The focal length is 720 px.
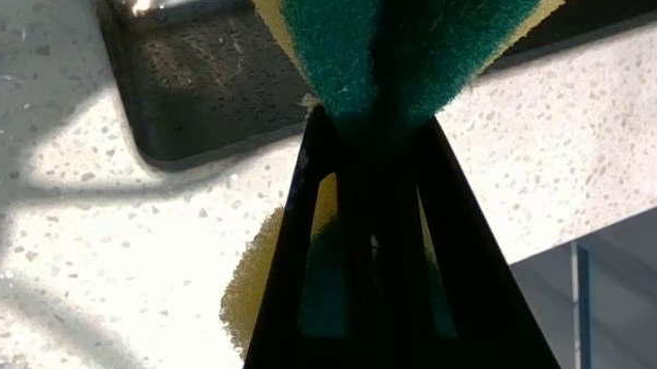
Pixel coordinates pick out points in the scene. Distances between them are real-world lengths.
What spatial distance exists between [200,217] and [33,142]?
70 mm

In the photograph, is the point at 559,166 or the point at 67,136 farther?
the point at 559,166

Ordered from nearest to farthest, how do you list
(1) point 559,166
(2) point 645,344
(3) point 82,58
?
(3) point 82,58, (1) point 559,166, (2) point 645,344

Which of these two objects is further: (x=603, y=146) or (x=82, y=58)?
(x=603, y=146)

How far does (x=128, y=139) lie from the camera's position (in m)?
0.263

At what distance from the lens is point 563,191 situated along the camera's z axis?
34.8 centimetres

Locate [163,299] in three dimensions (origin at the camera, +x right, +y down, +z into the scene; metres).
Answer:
(-0.069, 0.047, 0.292)

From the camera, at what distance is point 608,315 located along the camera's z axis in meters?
0.916

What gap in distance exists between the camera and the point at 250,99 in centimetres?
32.8

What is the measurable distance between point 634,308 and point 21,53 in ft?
2.629

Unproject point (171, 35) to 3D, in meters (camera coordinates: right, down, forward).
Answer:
(-0.099, -0.092, 0.433)

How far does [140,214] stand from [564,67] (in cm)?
19.6

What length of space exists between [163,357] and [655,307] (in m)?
0.688

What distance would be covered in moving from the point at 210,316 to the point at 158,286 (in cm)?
2.8

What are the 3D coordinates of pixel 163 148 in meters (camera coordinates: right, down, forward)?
(-0.069, -0.015, 0.292)

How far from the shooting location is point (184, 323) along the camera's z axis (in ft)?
0.983

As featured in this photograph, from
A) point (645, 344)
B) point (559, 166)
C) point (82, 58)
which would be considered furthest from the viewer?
point (645, 344)

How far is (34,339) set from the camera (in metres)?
0.278

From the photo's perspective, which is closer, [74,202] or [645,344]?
[74,202]

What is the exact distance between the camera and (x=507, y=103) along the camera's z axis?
1.042ft

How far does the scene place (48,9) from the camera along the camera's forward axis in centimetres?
23.7

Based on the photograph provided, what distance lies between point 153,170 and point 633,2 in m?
0.249

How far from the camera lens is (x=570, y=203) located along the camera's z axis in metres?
0.353
